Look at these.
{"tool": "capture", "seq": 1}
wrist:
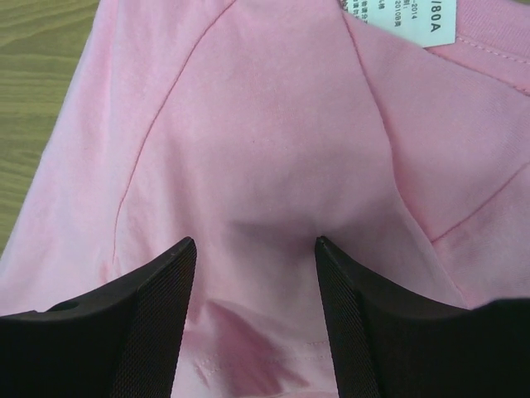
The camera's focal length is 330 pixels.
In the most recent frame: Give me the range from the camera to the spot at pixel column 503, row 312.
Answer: Its depth is about 3.5 cm.
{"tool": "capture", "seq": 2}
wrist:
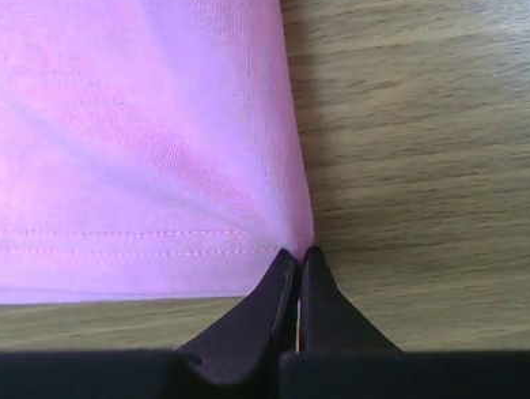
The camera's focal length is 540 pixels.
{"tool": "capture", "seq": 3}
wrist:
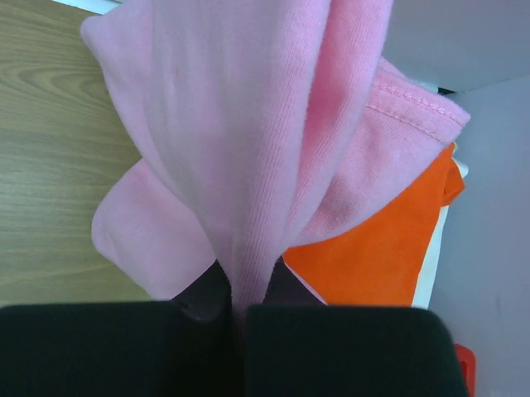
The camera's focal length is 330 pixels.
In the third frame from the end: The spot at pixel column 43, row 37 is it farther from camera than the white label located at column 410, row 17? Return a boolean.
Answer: true
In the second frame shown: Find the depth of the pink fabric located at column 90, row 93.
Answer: Estimated at 13.6 cm.
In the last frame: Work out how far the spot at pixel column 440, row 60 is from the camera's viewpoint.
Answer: It's about 35.0 cm away.
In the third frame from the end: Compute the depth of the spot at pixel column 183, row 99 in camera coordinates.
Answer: It's roughly 16.0 cm from the lens.
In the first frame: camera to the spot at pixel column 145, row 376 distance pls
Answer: Estimated at 8.8 cm.
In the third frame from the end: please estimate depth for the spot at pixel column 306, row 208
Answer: The spot at pixel column 306, row 208 sits about 14.4 cm away.
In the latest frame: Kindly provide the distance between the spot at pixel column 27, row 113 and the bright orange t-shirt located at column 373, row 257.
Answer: 32.4 cm or so.
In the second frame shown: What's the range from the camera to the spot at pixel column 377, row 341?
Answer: Roughly 8.4 cm.
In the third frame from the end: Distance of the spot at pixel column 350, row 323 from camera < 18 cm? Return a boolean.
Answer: true
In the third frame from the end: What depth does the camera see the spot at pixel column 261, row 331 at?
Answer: About 16.6 cm from the camera.
